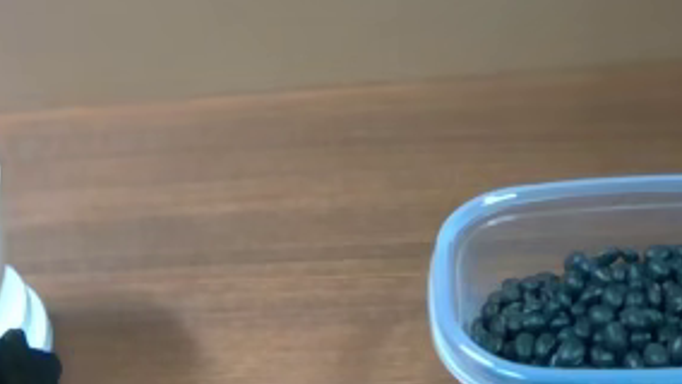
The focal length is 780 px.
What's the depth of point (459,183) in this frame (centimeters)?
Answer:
48.5 cm
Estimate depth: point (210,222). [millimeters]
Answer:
487 mm
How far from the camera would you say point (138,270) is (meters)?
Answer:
0.456 m
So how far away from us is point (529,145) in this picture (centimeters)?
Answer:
51.4 cm
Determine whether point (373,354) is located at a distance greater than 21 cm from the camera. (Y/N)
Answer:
Y
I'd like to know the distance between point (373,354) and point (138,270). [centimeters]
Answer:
15.6 cm
